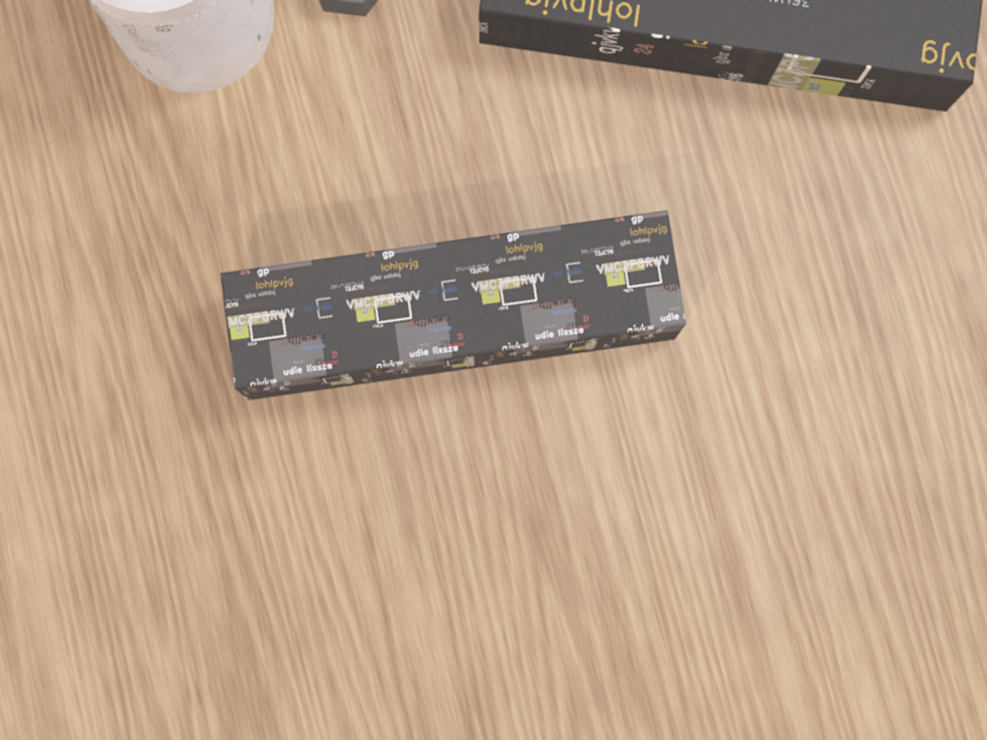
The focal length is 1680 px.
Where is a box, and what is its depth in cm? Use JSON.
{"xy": [452, 305], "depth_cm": 66.9}
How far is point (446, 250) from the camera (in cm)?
67.2
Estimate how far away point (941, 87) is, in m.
0.694
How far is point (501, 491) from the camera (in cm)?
70.1
